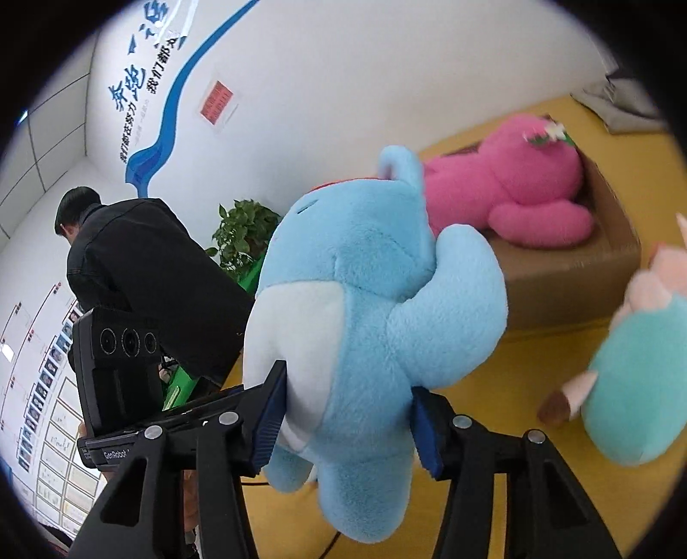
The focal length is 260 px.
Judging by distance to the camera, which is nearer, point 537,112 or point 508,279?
point 508,279

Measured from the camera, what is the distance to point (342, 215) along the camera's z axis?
10.3cm

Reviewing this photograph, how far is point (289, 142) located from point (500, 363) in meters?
1.123

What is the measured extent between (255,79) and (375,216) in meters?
1.107

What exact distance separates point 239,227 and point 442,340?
137.8 cm

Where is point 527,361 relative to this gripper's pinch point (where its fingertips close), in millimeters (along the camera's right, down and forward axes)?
(168, 24, 70)

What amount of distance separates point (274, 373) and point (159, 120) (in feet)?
5.700

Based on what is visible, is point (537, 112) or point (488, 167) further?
point (537, 112)

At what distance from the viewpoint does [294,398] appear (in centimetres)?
9.5

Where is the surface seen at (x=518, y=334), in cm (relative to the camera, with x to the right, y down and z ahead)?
(17.2, 3.7, 22.2)

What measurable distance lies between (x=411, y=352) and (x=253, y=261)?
1.456 metres

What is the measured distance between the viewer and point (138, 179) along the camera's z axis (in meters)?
1.425

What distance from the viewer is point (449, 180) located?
31.6 cm

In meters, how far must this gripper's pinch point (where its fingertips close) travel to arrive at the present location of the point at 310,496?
0.245

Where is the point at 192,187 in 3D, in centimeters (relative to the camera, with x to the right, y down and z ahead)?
(-97.1, -69.1, 135.9)

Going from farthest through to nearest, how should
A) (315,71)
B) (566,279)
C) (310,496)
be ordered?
(315,71) > (310,496) > (566,279)

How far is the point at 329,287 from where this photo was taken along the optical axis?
9.6cm

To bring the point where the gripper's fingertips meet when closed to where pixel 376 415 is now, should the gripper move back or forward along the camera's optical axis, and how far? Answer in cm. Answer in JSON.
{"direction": "back", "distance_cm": 4.1}

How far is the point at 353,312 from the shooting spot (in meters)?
0.091

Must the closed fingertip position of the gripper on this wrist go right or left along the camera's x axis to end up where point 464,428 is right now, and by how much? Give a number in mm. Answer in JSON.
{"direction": "right", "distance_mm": 36}

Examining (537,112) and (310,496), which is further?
(537,112)

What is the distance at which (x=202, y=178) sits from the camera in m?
1.283

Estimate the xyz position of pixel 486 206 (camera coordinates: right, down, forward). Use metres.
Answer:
(0.180, -0.117, 0.292)

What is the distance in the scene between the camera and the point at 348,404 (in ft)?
0.285

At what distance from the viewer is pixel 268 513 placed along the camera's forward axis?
265mm

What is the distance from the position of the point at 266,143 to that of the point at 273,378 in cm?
120.6

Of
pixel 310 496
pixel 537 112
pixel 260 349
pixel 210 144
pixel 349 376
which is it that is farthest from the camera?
pixel 210 144
